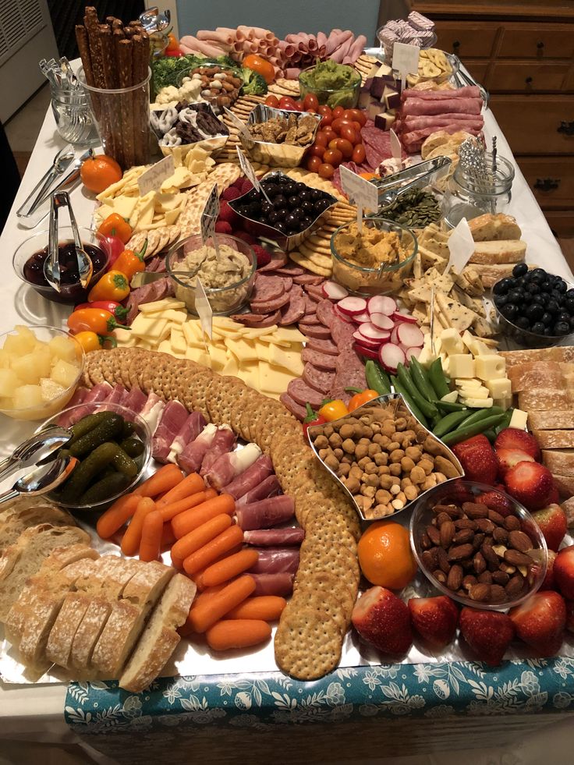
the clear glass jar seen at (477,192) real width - 0.099 meters
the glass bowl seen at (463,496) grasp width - 0.120 meters
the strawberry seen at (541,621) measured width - 0.049 meters
